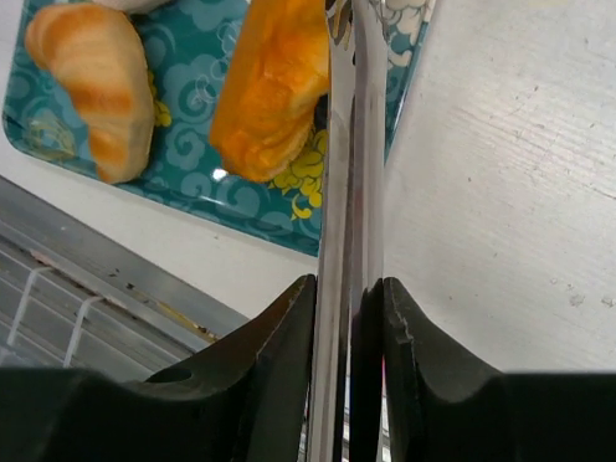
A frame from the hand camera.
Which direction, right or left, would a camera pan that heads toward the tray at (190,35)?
left
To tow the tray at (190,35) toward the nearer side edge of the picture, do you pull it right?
no
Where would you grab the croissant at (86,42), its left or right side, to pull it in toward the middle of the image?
right
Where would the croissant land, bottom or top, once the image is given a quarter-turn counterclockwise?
bottom
